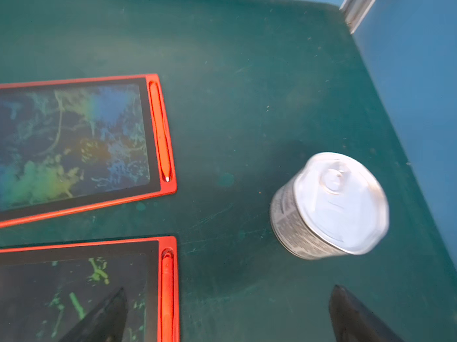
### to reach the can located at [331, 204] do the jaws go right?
yep

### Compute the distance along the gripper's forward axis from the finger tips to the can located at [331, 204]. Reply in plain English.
Along where the gripper points, the separation between its tips and the can located at [331, 204] is 8.3 cm.

